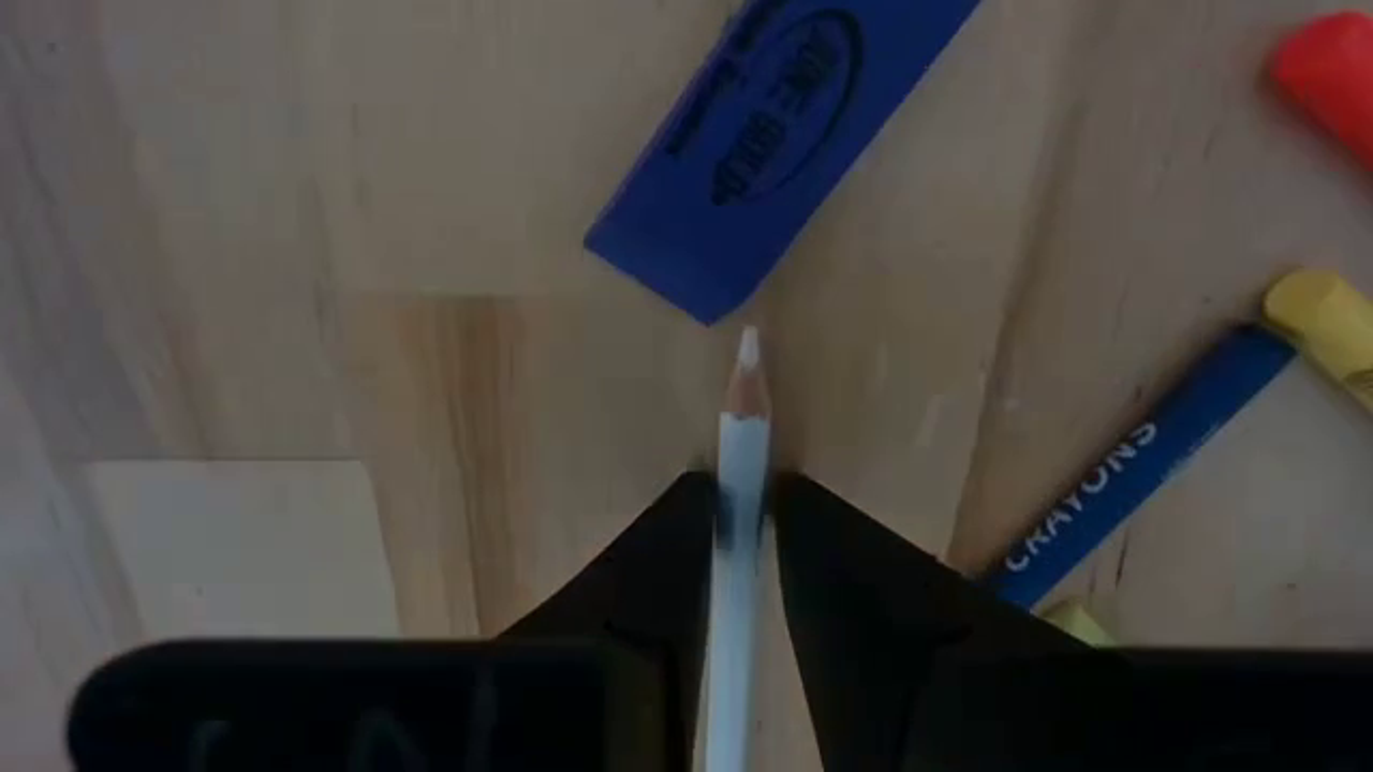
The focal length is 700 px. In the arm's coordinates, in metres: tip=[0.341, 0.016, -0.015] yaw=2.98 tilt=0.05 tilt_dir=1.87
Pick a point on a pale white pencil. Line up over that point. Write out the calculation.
Pale white pencil: pixel (739, 464)
Going straight down, the gripper lands at: (755, 513)
Error right in the image: about -0.004 m
Error up in the image: about 0.011 m
Image right, in the arm's axes = (cos(yaw), sin(yaw)) = (cos(2.98), sin(2.98)) = (-0.987, 0.161)
Image up, in the arm's axes = (-sin(yaw), cos(yaw)) = (-0.161, -0.987)
Move = error right * image right + error up * image up = -0.004 * (-0.987, 0.161) + 0.011 * (-0.161, -0.987) = (0.002, -0.012) m
Target = tip + move = (0.341, 0.016) + (0.002, -0.012) = (0.343, 0.004) m
Length of the move = sqrt(0.002^2 + (-0.012)^2) = 0.012 m
Lined up before moving (within 0.02 m)? 0.012 < 0.02, so yes
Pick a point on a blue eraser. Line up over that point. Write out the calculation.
Blue eraser: pixel (777, 119)
Going straight down, the gripper lands at: (755, 513)
Error right in the image: about -0.001 m
Error up in the image: about 0.058 m
Image right, in the arm's axes = (cos(yaw), sin(yaw)) = (cos(2.98), sin(2.98)) = (-0.987, 0.161)
Image up, in the arm's axes = (-sin(yaw), cos(yaw)) = (-0.161, -0.987)
Move = error right * image right + error up * image up = -0.001 * (-0.987, 0.161) + 0.058 * (-0.161, -0.987) = (-0.008, -0.057) m
Target = tip + move = (0.341, 0.016) + (-0.008, -0.057) = (0.333, -0.041) m
Length of the move = sqrt((-0.008)^2 + (-0.057)^2) = 0.058 m
Lined up before moving (within 0.02 m)? 0.058 >= 0.02, so no
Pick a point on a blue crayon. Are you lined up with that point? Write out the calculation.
Blue crayon: pixel (1127, 466)
Going straight down, the gripper lands at: (755, 513)
Error right in the image: about 0.055 m
Error up in the image: about 0.010 m
Image right, in the arm's axes = (cos(yaw), sin(yaw)) = (cos(2.98), sin(2.98)) = (-0.987, 0.161)
Image up, in the arm's axes = (-sin(yaw), cos(yaw)) = (-0.161, -0.987)
Move = error right * image right + error up * image up = 0.055 * (-0.987, 0.161) + 0.010 * (-0.161, -0.987) = (-0.056, -0.001) m
Target = tip + move = (0.341, 0.016) + (-0.056, -0.001) = (0.285, 0.015) m
Length of the move = sqrt((-0.056)^2 + (-0.001)^2) = 0.056 m
Lined up (within 0.02 m)? 0.056 >= 0.02, so no
